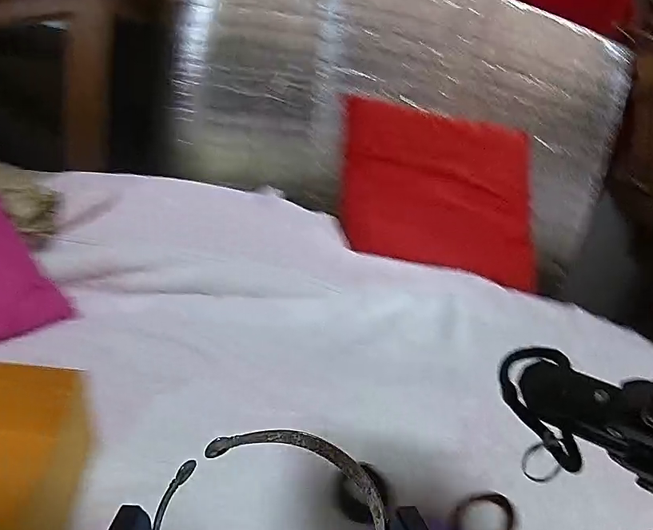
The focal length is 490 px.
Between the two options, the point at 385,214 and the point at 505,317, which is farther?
the point at 385,214

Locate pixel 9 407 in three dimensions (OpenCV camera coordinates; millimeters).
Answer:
(-214, 86, 271)

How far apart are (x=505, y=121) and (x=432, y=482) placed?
35.35 inches

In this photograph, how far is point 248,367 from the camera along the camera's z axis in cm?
42.3

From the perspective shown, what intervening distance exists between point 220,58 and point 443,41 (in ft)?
1.521

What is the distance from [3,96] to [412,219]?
81.7 cm

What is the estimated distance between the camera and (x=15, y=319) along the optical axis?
1.352ft

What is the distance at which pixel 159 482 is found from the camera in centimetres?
27.6

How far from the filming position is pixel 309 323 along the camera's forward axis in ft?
1.729

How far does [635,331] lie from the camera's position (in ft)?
3.750

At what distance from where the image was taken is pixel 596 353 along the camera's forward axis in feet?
2.074

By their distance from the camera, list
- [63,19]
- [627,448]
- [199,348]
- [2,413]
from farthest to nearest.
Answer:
[63,19], [199,348], [2,413], [627,448]

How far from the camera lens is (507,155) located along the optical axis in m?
0.989

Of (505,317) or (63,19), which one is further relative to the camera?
(63,19)

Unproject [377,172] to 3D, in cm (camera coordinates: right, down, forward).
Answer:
(9.9, -18.1, 93.4)

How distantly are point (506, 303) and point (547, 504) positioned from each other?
426 mm

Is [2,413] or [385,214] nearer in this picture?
[2,413]

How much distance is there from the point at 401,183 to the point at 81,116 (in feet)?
1.981

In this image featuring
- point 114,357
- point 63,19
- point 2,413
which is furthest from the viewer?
point 63,19

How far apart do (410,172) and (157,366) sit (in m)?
0.674

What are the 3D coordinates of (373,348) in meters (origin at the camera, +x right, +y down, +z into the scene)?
(0.049, 0.085, 0.500)

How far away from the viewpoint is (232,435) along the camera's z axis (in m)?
0.335

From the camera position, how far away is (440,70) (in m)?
0.980
